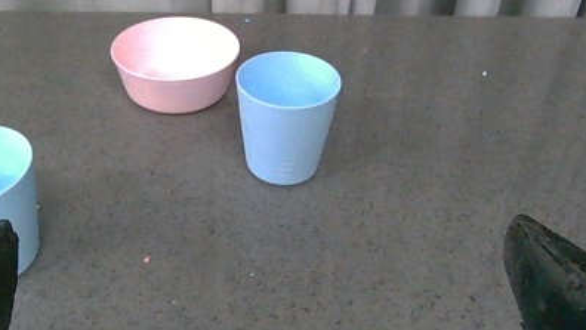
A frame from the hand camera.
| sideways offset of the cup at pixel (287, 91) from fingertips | Right by 0.05 metres |
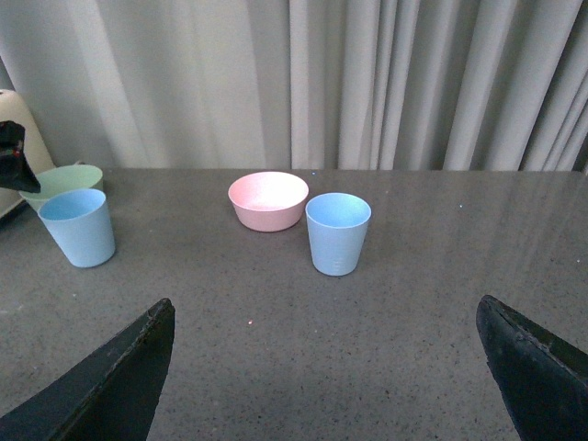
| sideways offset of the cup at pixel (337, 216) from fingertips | Right by 0.05 metres |
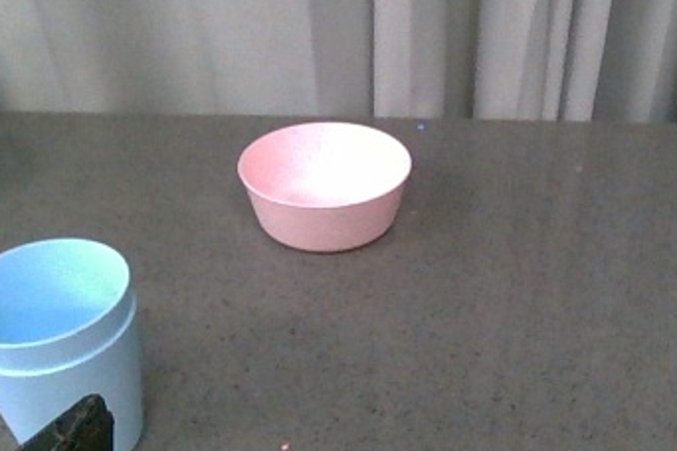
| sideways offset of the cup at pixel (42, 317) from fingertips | Left by 0.17 metres |
